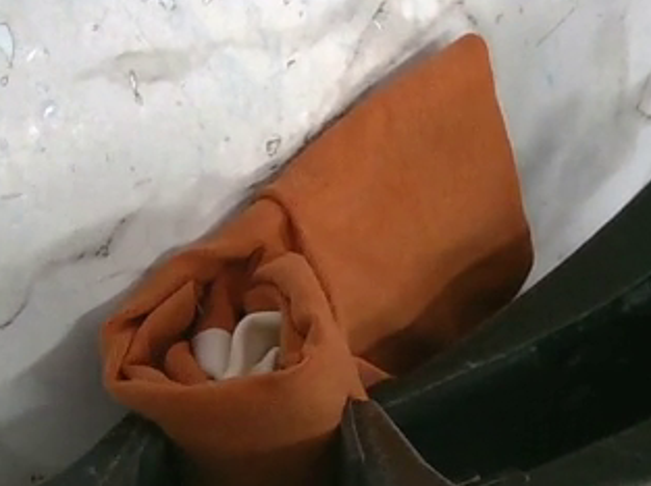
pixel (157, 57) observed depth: 13 centimeters
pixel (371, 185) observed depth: 17 centimeters
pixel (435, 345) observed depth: 19 centimeters
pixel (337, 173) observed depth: 16 centimeters
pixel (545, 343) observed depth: 17 centimeters
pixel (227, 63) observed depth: 14 centimeters
